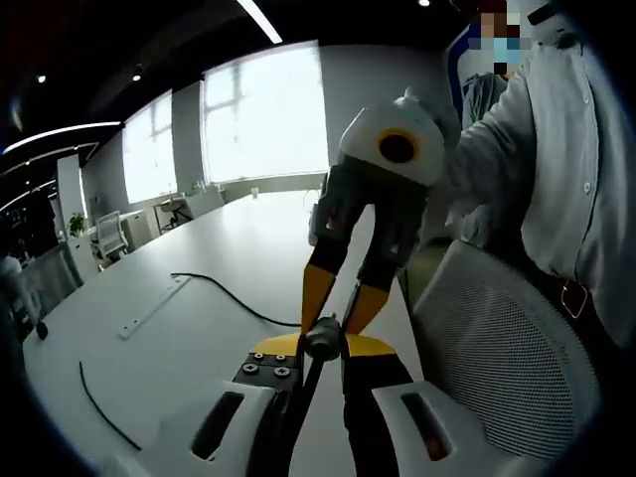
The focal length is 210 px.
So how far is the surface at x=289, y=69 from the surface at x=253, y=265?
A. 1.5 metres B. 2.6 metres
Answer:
B
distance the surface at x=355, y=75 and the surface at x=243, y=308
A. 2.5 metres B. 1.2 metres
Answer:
A
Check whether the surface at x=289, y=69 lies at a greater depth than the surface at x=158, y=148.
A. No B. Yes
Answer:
A
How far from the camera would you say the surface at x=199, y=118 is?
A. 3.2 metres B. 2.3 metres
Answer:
B
